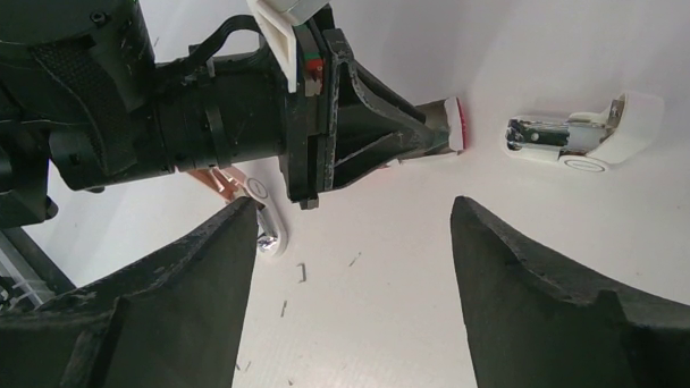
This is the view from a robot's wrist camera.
How far to the left or right of where the gripper is pointing is the stapler at pixel 580,135?
Right 122 mm
What is the projected distance from the fingertips to the stapler at pixel 580,135 along the approach direction?
Around 91 mm
